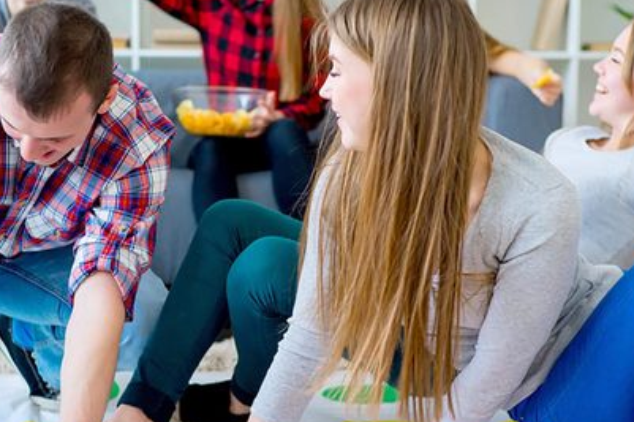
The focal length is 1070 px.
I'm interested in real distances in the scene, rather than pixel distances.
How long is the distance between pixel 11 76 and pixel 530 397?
0.74m

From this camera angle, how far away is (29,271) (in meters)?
1.57

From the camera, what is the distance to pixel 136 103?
57.6 inches

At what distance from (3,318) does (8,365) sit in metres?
0.44

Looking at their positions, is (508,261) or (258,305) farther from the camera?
(258,305)

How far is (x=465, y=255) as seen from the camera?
1.23m

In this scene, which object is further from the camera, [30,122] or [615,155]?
[615,155]

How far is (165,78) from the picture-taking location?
3.01 meters

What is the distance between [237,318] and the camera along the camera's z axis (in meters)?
1.45

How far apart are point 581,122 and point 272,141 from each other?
212cm

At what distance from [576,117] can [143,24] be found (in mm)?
1818

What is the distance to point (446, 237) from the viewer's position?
1.20 meters

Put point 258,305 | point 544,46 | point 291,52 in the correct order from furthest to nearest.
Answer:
point 544,46 → point 291,52 → point 258,305

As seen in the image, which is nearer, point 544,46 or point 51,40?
point 51,40

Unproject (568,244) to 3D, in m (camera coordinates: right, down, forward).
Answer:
(0.28, 0.04, 1.20)

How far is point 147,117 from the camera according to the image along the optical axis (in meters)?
1.46

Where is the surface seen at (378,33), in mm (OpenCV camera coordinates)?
(68, -196, 1183)

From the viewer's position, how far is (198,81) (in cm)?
306

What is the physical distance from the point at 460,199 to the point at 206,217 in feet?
1.53

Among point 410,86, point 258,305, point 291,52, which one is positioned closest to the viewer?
point 410,86

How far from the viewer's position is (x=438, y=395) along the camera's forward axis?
1.25m

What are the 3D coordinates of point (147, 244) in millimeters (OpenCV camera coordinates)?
(-225, 44, 1421)

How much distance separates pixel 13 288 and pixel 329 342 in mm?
562
